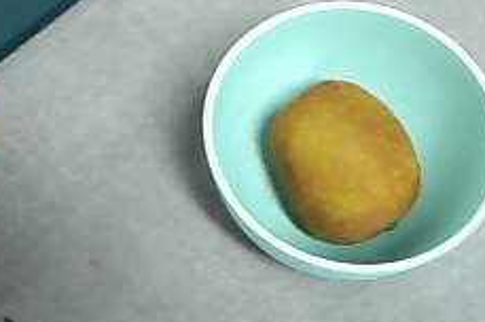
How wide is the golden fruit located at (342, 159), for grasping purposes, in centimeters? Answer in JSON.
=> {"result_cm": 5.7}
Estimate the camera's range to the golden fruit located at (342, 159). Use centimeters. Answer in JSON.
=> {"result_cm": 38.8}
